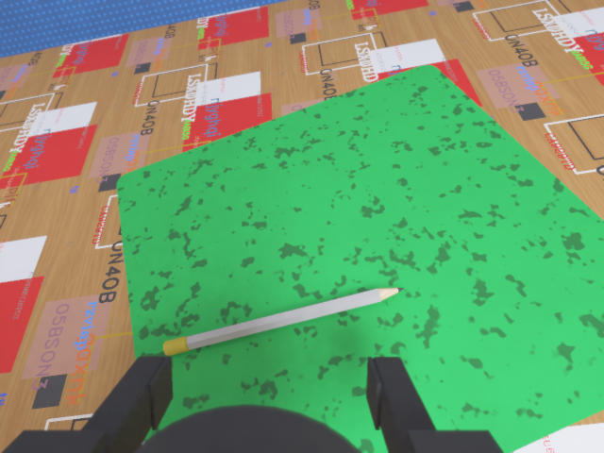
if the hand moves 4.4 centimetres straight ahead, does it still fall short of the pencil
True or false? True
Right or left: which way to slide the gripper toward the spot at (86, 190)? Left
The spot at (66, 205): how far in front of the fingers, along the direction the hand points in centimetres? A rough figure will do. Write numbers in words. Seventeen centimetres
Estimate the distance from the fingertips to the spot at (140, 184). (in centimetres) A rough figure will do. Write numbers in words. Twenty-one centimetres
Per the end effector's camera, does it need to go up or down to point at the spot at (86, 190)? Up
How far left or right should I steer the arm to line up with the spot at (66, 205) in centimetres? A rough figure will do. Write numbers in words. Left sixteen centimetres
Which direction, up or down in its own view, must the hand go to point right at the spot at (66, 205)? Up
